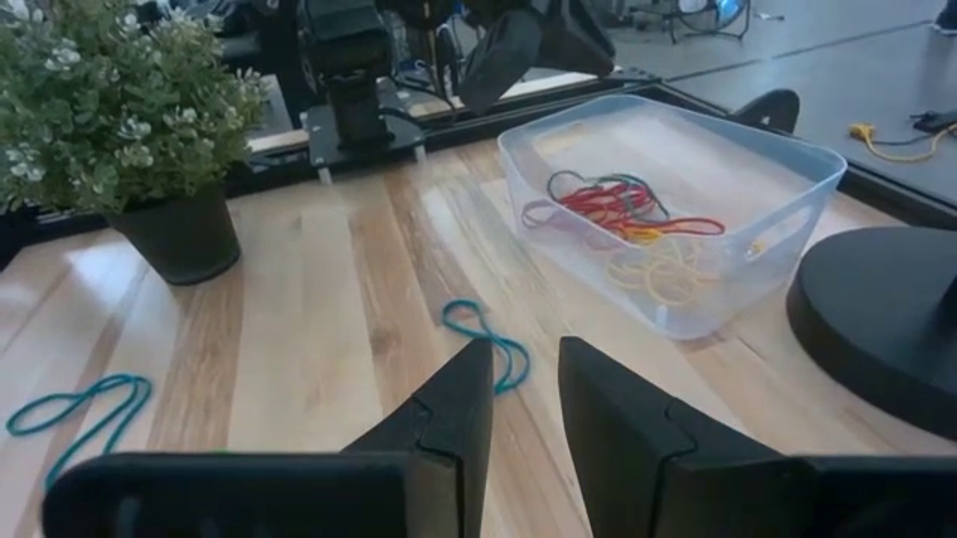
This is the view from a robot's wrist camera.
Input: How far do I shift left or right to line up with the potted plant in mm?
Output: Centering the tool tip on the potted plant calls for a sideways translation of 222 millimeters left.
Input: Determine the axial distance between the fingertips and the potted plant. I need it in mm.
Output: Moving straight along its axis, the tool tip reaches the level of the potted plant after 207 millimeters.
